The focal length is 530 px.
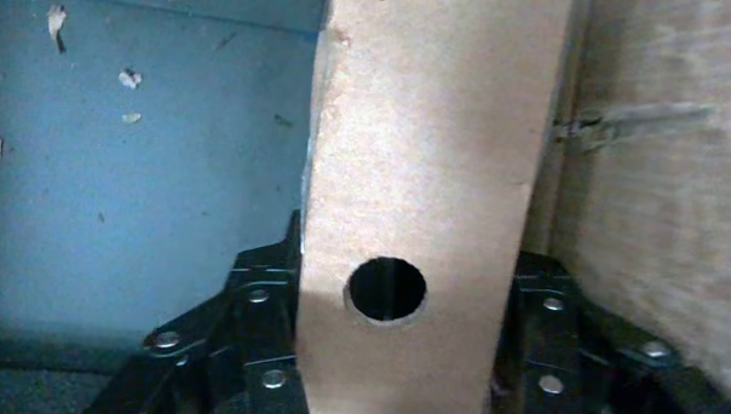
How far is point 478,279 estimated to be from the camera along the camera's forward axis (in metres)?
0.117

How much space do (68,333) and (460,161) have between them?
9.07 inches

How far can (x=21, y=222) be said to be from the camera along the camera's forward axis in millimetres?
245

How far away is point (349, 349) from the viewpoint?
120 millimetres

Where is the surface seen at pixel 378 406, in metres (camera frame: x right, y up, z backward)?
(0.003, -0.046, -0.122)

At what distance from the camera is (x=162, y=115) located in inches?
9.47

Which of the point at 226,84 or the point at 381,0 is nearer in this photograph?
the point at 381,0

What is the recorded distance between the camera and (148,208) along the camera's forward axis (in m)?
0.249

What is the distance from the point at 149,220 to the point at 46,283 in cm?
6.0

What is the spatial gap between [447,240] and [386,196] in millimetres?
16

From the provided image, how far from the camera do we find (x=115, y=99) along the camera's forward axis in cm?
23.8

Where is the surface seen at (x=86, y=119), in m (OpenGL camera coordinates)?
(-0.127, 0.040, -0.239)

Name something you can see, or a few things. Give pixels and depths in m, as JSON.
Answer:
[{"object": "cardboard box", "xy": [427, 142], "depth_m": 0.113}]

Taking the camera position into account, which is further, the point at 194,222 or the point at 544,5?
the point at 194,222

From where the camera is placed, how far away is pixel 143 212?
249 millimetres

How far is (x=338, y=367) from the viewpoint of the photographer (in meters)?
0.121
